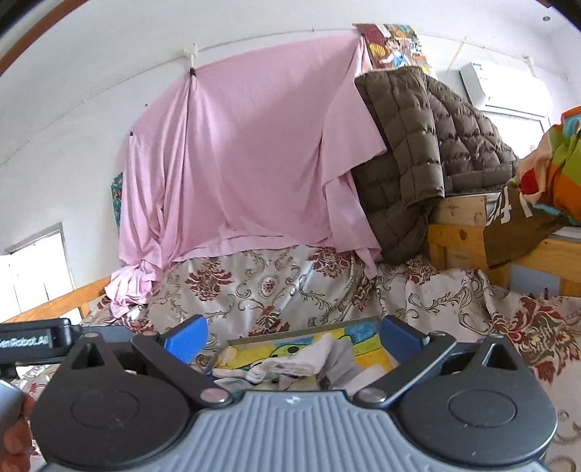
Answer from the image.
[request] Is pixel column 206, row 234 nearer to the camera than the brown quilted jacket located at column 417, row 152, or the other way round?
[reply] brown quilted jacket located at column 417, row 152
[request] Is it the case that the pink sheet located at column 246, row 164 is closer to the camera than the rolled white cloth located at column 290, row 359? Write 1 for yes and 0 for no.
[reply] 0
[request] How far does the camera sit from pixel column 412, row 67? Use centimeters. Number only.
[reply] 71.8
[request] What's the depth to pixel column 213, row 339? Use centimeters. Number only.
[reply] 60.4
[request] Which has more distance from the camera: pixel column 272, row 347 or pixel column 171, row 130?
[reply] pixel column 171, row 130
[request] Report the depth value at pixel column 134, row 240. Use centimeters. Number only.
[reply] 112.6
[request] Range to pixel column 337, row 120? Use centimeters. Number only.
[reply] 87.7
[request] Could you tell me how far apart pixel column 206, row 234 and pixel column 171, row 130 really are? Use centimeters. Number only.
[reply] 56.5
